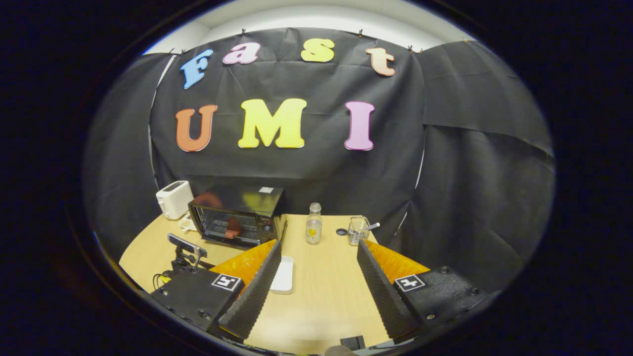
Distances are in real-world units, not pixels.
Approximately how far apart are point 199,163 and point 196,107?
40.8 cm

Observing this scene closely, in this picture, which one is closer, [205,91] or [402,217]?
[205,91]

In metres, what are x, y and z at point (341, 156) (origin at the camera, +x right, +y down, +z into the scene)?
(0.129, -0.150, 0.803)

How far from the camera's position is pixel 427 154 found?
29.50 inches

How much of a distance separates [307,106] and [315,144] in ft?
0.766

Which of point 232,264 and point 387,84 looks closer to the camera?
point 232,264

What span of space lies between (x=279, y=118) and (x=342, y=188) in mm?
540

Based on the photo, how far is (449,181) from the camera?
1.939ft

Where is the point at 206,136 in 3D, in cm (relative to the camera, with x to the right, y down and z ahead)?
(-63.9, -29.8, 71.8)

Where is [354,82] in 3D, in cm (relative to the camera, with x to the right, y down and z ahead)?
(20.2, -60.4, 67.6)

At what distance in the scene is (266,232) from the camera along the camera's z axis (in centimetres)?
46.2

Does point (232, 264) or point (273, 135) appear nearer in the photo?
point (232, 264)

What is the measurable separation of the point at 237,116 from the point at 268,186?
0.468 metres

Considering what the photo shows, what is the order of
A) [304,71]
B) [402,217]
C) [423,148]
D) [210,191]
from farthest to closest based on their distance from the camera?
[402,217] > [423,148] > [304,71] > [210,191]

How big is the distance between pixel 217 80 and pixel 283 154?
688 mm

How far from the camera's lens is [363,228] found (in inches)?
22.78

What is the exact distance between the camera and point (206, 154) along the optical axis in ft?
2.466

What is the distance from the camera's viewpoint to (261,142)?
2.523 ft

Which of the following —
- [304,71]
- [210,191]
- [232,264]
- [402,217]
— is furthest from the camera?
[402,217]

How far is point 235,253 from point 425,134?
1163 mm

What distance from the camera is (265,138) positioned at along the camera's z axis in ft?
2.505

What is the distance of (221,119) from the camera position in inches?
27.33

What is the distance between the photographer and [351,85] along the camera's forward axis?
2.237 ft
